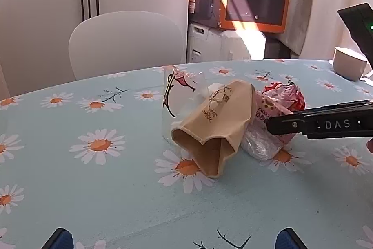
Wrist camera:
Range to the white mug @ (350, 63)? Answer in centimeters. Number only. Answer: 49
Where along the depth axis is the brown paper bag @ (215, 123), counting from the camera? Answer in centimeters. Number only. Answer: 21
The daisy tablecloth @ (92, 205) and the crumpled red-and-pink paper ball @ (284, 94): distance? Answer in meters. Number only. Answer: 0.26
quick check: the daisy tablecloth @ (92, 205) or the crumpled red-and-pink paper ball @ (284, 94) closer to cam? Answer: daisy tablecloth
